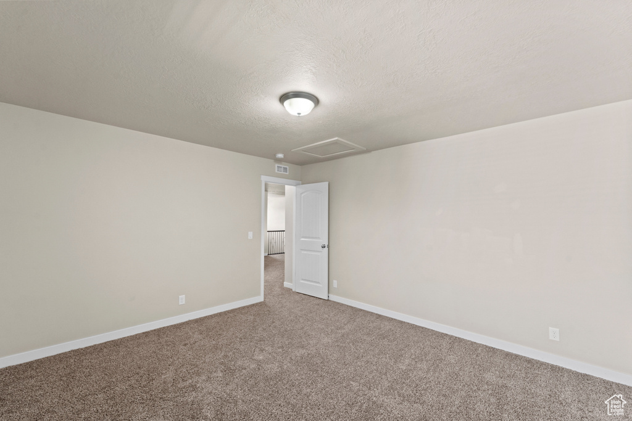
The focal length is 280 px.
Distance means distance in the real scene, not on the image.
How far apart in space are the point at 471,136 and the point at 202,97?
3.02m

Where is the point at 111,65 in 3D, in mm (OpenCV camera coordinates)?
(-1434, -1021, 1931)

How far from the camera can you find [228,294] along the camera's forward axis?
4.29 metres

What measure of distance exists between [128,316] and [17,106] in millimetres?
2457

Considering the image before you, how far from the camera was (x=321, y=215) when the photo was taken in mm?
4930

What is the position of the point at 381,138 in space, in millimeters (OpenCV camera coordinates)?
(860, -946, 3641)

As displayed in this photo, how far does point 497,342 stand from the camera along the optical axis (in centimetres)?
308

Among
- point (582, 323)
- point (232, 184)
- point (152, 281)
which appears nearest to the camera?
point (582, 323)

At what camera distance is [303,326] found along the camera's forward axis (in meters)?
3.61

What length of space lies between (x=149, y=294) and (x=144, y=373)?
4.04ft

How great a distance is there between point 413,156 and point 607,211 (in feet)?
6.58

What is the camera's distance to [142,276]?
11.3 ft

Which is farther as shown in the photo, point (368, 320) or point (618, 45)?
point (368, 320)

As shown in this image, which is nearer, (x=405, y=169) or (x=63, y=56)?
(x=63, y=56)

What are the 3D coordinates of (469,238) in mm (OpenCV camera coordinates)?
(1859, 343, 3326)

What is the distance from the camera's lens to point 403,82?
215 cm

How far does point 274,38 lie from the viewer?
165 centimetres

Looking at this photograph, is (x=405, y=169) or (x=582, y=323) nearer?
(x=582, y=323)

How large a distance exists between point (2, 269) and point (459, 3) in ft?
13.7

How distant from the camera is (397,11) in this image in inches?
56.3

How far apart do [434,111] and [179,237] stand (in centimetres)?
351

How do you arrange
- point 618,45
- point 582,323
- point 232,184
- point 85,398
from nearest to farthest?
point 618,45 → point 85,398 → point 582,323 → point 232,184

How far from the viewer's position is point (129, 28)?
1563 mm
